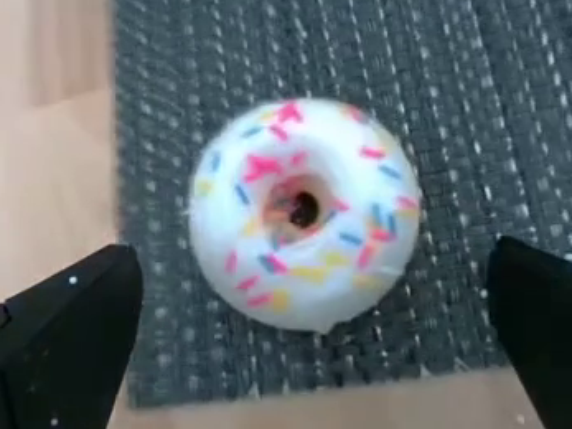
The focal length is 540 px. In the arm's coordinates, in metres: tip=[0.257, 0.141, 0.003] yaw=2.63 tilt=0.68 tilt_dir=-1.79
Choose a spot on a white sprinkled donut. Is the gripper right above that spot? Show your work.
White sprinkled donut: at (305, 212)
Where the gripper would land: (314, 257)
Gap right in the image: about -0.002 m
Gap up in the image: about 0.009 m
Image right, in the arm's axes = (cos(yaw), sin(yaw)) = (cos(2.63), sin(2.63)) = (-0.872, 0.490)
Image up, in the arm's axes = (-sin(yaw), cos(yaw)) = (-0.490, -0.872)
Move = gap right * image right + gap up * image up = -0.002 * (-0.872, 0.490) + 0.009 * (-0.490, -0.872) = (-0.003, -0.009) m
Target = tip + move = (0.257, 0.141) + (-0.003, -0.009) = (0.254, 0.132) m
Distance to move = sqrt((-0.003)^2 + (-0.009)^2) = 0.009 m
Lined up (within 0.02 m)? 0.009 < 0.02, so yes
